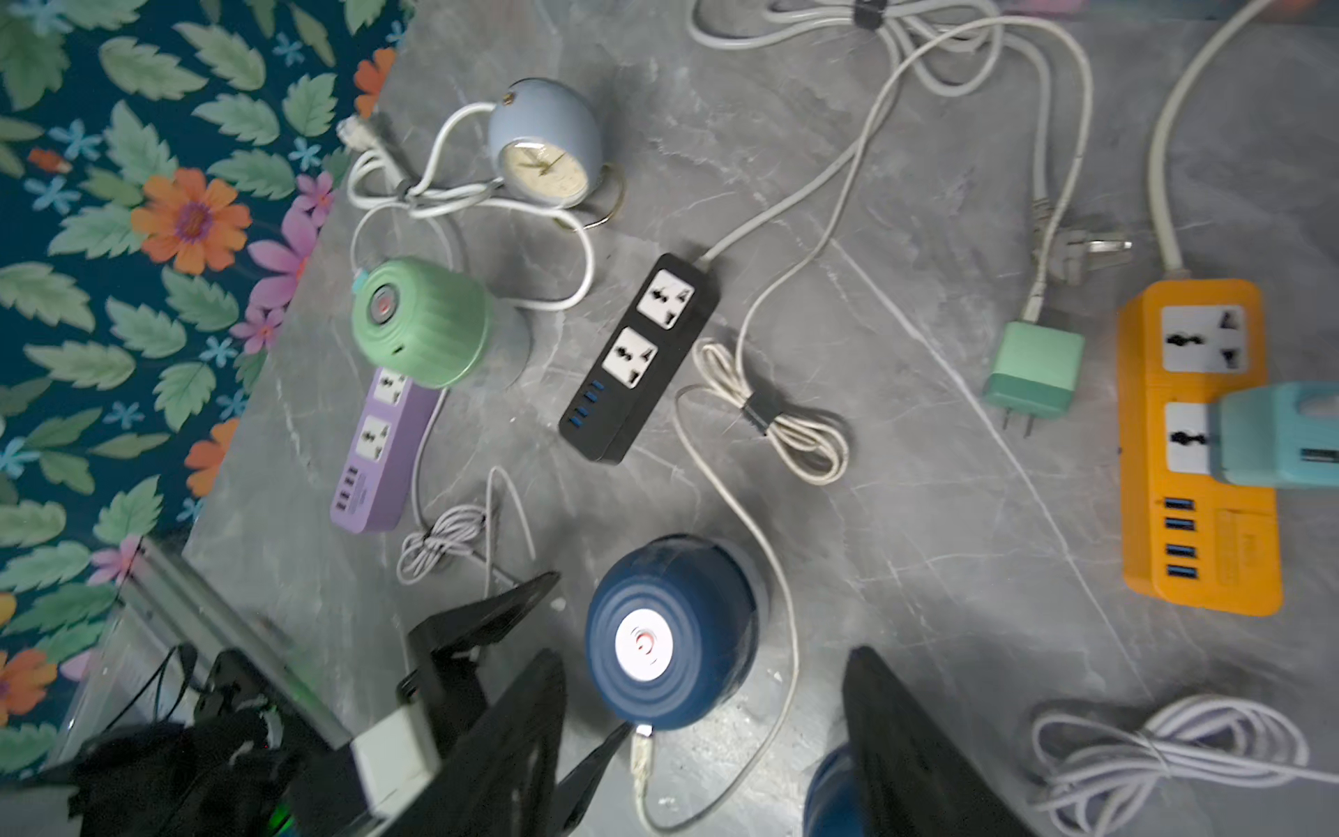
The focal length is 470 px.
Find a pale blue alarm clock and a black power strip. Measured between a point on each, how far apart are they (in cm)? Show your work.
Pale blue alarm clock: pixel (546, 149), depth ~ 35.6 cm
Black power strip: pixel (657, 329), depth ~ 35.5 cm
Difference in the image plane ~ 15.4 cm
Depth difference = 35.6 - 35.5 = 0.1 cm
Total distance = sqrt(difference in the image plane**2 + depth difference**2) = sqrt(15.4**2 + 0.1**2) = 15.4 cm
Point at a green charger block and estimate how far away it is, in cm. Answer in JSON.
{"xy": [1034, 376], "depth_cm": 27.1}
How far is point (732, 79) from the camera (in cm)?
40.7
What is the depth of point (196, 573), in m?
0.54
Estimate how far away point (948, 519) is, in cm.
29.6
